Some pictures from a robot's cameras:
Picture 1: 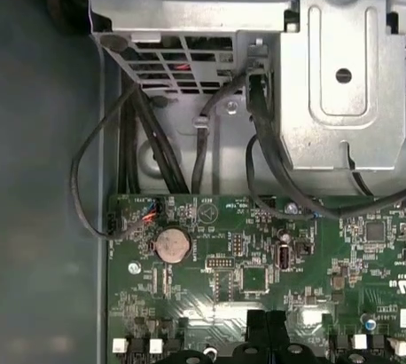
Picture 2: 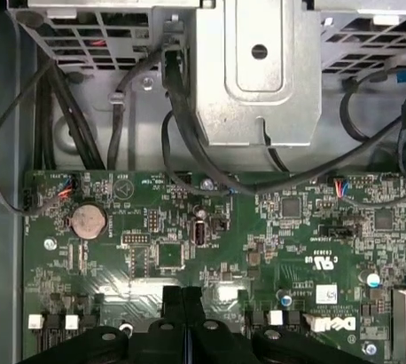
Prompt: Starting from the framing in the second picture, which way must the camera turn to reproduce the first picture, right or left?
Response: left

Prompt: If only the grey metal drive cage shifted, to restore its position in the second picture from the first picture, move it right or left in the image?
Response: left

